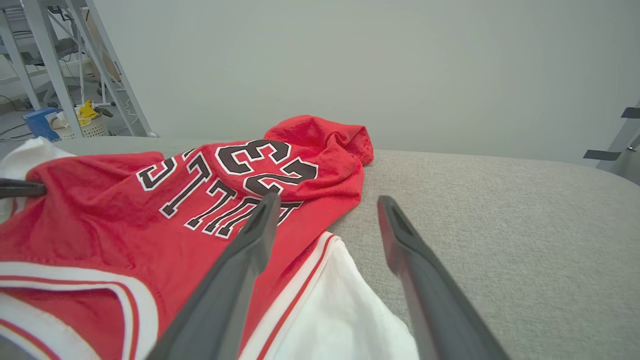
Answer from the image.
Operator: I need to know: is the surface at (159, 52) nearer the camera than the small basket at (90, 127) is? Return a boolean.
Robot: true
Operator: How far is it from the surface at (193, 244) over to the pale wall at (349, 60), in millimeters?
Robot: 454
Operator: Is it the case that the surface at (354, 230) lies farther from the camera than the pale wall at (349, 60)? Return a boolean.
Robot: false
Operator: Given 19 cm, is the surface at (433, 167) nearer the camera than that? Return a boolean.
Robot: false
